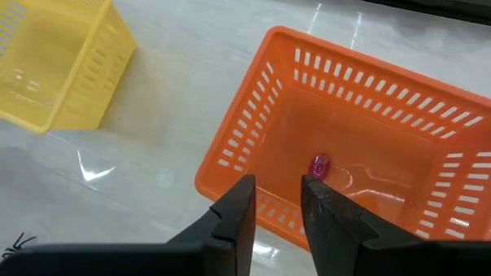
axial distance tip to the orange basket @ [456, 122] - 0.061 m
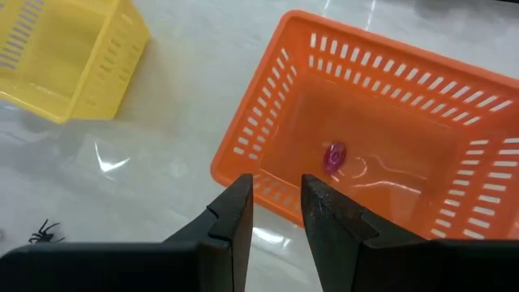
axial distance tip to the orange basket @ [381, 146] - 0.083 m
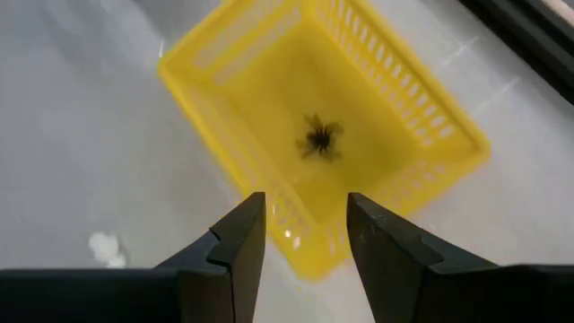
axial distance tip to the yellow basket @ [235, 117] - 0.113 m
